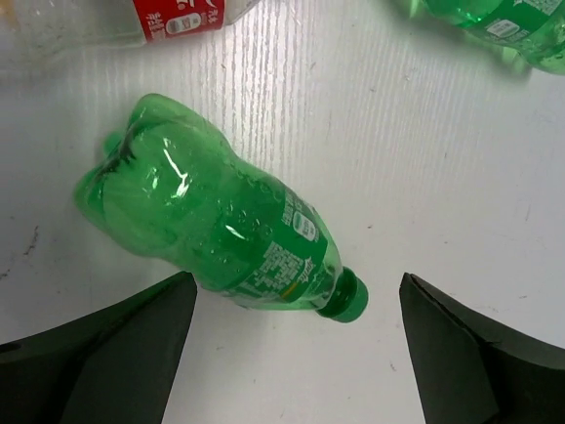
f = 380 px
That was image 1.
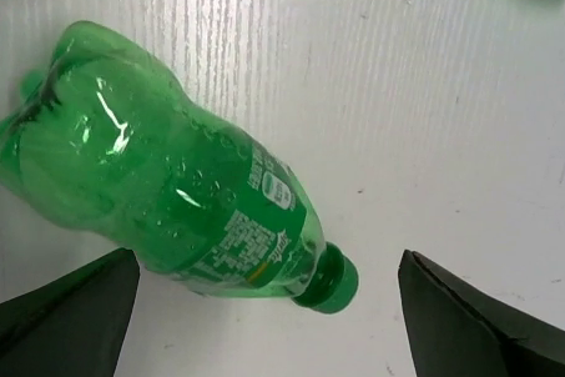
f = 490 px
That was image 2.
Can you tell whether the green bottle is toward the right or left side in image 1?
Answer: left
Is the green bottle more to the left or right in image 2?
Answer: left
